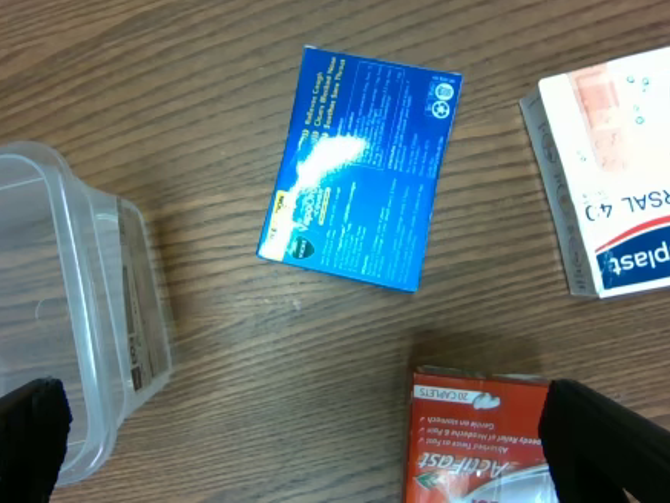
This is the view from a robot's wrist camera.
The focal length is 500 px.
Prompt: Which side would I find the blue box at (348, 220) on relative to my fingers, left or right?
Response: right

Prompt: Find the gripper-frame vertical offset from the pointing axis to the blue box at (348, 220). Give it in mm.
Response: down: 29 mm

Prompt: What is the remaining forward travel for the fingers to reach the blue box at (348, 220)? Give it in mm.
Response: 154 mm

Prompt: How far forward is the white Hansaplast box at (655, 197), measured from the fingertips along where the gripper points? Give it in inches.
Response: 5.5 in

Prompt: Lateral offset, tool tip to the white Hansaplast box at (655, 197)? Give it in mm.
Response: right: 162 mm

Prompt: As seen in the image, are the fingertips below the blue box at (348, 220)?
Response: yes

